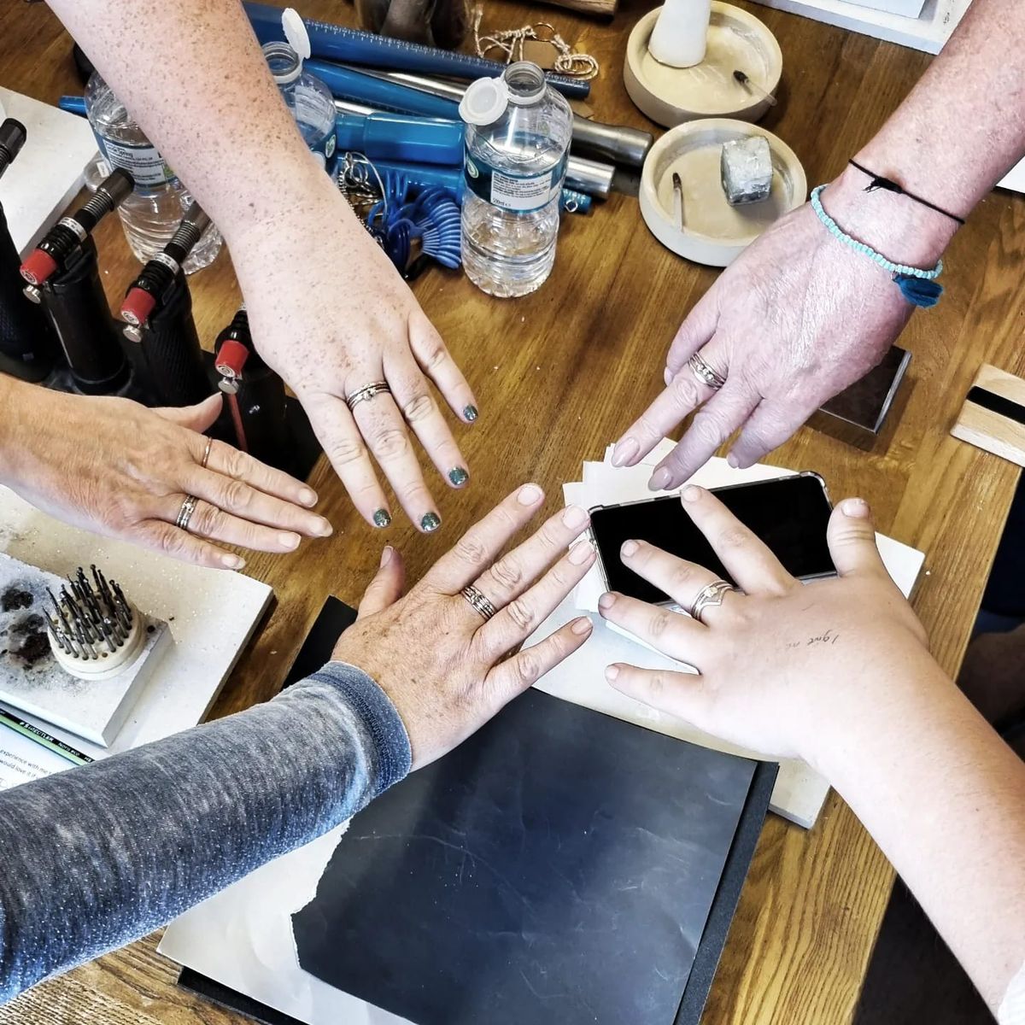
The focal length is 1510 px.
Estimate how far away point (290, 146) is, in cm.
81.2
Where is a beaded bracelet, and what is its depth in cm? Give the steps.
Pixel: (900, 272)
Edges: (811, 206), (939, 301)
Apparent span = √((939 − 811)² + (301 − 206)²) = 159 px
Physical span ≈ 8.4 cm
Distance from the camera = focal length × physical span ÷ apparent span = 1510 × 8.4 ÷ 159 = 79.8 cm
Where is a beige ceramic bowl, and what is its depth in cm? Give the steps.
Pixel: (707, 196)
Edges: (640, 200), (805, 179)
Apparent span = √((805 − 640)² + (200 − 179)²) = 166 px
Physical span ≈ 10.7 cm
Distance from the camera = focal length × physical span ÷ apparent span = 1510 × 10.7 ÷ 166 = 97.3 cm
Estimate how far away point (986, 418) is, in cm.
91.2
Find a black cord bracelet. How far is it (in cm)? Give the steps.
Pixel: (900, 190)
Edges: (847, 162), (963, 222)
Apparent span = √((963 − 847)² + (222 − 162)²) = 131 px
Physical span ≈ 7.0 cm
Distance from the camera = focal length × physical span ÷ apparent span = 1510 × 7.0 ÷ 131 = 80.7 cm
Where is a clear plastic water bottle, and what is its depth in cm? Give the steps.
Pixel: (512, 179)
Edges: (506, 296), (521, 61)
Apparent span = √((521 − 506)² + (296 − 61)²) = 235 px
Physical span ≈ 14.2 cm
Distance from the camera = focal length × physical span ÷ apparent span = 1510 × 14.2 ÷ 235 = 91.2 cm
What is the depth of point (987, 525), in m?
0.886
